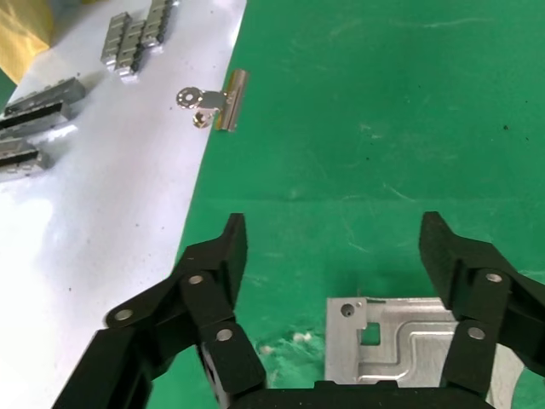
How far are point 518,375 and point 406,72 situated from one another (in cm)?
24.3

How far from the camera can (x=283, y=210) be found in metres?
0.281

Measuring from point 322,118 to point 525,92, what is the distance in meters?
0.162

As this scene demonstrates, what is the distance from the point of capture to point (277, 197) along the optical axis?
288 millimetres

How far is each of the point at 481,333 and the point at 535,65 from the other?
0.966 feet

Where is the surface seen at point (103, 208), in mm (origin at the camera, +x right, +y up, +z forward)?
(-208, -5, 480)

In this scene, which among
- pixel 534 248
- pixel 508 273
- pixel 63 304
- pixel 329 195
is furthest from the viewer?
pixel 63 304

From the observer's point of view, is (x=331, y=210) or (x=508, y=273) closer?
(x=508, y=273)

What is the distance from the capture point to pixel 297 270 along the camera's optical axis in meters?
0.257

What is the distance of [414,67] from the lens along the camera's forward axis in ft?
1.029

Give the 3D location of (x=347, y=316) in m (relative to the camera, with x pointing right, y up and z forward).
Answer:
(0.046, -0.069, 0.225)

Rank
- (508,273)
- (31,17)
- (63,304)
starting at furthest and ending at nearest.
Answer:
(31,17) → (63,304) → (508,273)

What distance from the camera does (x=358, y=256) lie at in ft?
0.822

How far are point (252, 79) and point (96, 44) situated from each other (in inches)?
17.32

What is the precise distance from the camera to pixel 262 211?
285mm

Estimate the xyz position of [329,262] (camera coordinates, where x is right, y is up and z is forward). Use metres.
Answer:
(0.040, -0.040, 0.253)

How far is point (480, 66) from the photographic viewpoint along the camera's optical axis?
11.65 inches

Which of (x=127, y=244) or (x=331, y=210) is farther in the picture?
(x=127, y=244)

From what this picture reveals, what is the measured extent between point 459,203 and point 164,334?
21.6 cm

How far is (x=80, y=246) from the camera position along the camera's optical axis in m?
0.462

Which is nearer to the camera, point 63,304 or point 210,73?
point 63,304

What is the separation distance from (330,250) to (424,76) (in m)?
0.175

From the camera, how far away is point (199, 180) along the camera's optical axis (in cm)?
31.4
